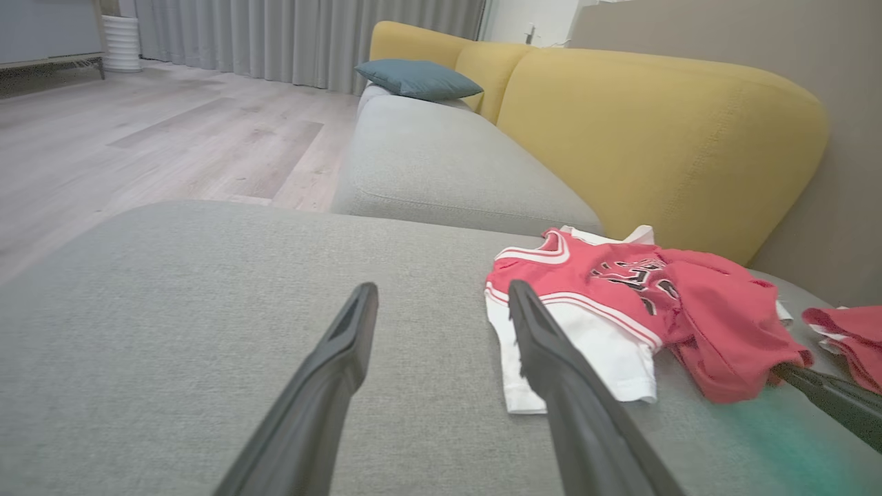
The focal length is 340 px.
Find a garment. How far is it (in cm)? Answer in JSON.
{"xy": [635, 297], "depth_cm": 31.0}
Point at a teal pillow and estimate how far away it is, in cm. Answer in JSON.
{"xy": [421, 80], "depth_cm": 152.5}
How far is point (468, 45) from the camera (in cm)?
243.7
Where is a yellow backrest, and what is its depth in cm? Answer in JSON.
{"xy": [681, 140], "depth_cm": 61.0}
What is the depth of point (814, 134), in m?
0.573
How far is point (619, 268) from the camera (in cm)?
39.7
